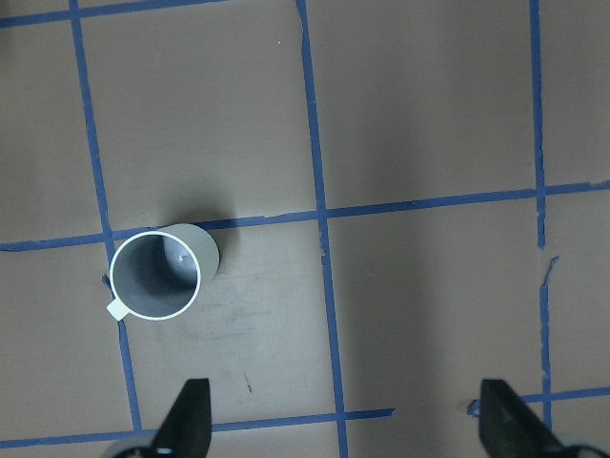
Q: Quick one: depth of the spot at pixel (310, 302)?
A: The spot at pixel (310, 302) lies at roughly 500 mm from the camera.
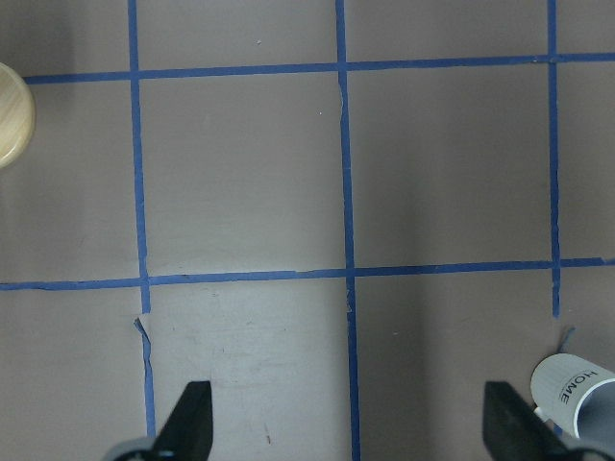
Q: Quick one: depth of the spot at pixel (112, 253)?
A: The spot at pixel (112, 253) lies at roughly 518 mm from the camera.
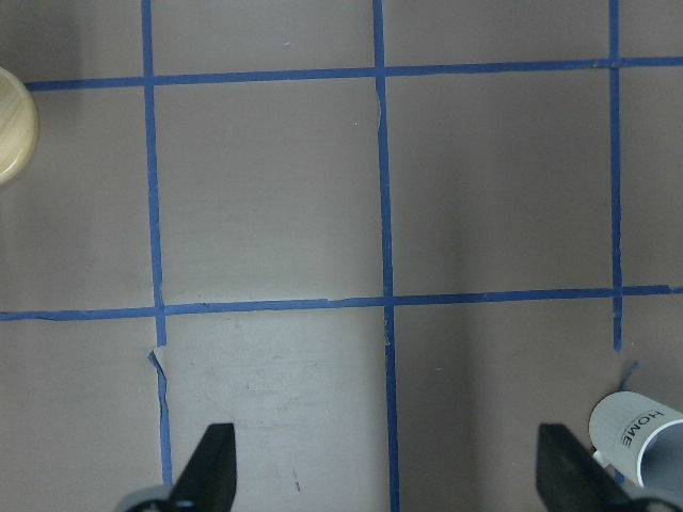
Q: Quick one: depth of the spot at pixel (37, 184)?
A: The spot at pixel (37, 184) lies at roughly 513 mm from the camera.
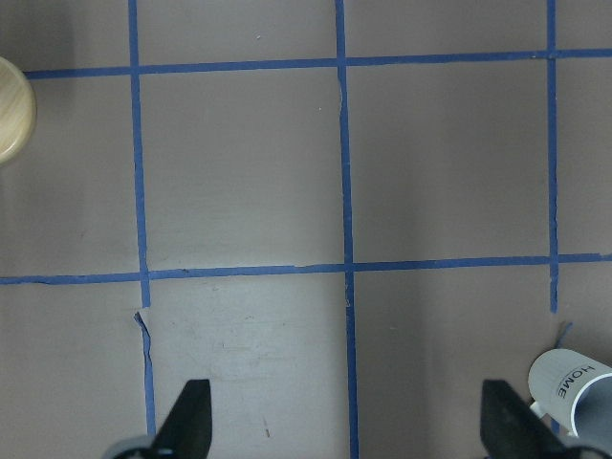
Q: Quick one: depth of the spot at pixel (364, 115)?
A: The spot at pixel (364, 115) lies at roughly 513 mm from the camera.
